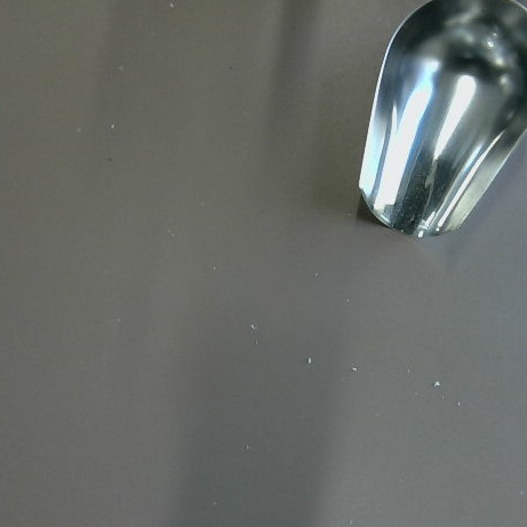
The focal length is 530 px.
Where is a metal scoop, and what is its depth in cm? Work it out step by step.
Position in the image: (465, 72)
Edge pixels: (383, 67), (520, 136)
Apparent size = sqrt((520 - 383)^2 + (136 - 67)^2) = 153 px
True size ≈ 9.2 cm
Distance from the camera = focal length * true size / apparent size = 530 * 9.2 / 153 = 31.9 cm
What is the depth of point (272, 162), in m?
0.352
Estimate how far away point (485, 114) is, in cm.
32.1
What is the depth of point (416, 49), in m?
0.323
